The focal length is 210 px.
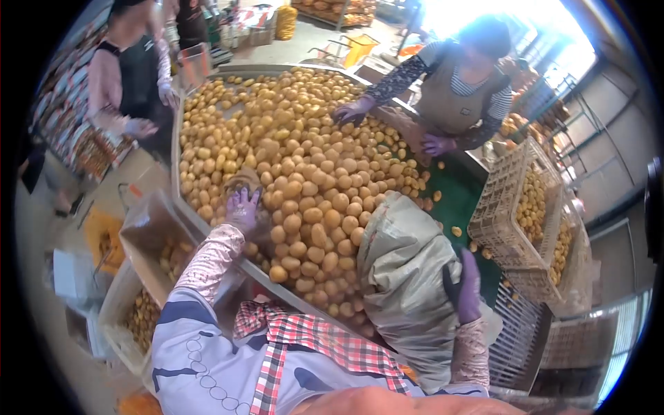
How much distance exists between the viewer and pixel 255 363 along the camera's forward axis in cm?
18.1

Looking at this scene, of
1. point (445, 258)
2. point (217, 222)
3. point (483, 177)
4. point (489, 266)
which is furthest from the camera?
point (483, 177)

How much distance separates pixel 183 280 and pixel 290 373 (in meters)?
0.250

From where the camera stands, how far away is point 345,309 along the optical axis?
53.5 cm

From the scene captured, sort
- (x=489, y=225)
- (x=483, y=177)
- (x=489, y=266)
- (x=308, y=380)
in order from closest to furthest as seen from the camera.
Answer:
(x=308, y=380) → (x=489, y=225) → (x=489, y=266) → (x=483, y=177)

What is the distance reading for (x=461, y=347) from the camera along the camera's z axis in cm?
30.9

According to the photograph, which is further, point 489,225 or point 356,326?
point 489,225

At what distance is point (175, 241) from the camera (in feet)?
2.337

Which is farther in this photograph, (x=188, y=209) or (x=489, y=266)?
(x=489, y=266)

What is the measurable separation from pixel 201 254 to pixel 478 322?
55.7cm

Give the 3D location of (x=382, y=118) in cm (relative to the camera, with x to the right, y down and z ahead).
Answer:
(19.2, -40.9, 86.0)

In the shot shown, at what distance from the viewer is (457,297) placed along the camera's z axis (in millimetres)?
345

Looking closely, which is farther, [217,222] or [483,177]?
[483,177]

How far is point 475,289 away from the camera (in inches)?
13.14

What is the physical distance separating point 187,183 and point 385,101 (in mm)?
891

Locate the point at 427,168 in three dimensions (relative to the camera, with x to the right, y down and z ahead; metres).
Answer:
(0.387, -0.190, 0.863)

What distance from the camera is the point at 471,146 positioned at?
0.800m

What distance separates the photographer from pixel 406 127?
88.6 centimetres

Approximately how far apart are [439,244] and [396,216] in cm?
14.9

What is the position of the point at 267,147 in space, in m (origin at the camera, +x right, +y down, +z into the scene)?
(-0.243, -0.215, 0.668)

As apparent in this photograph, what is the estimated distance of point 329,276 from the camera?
0.556 m

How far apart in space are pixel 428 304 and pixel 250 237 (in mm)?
479

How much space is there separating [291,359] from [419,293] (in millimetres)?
325
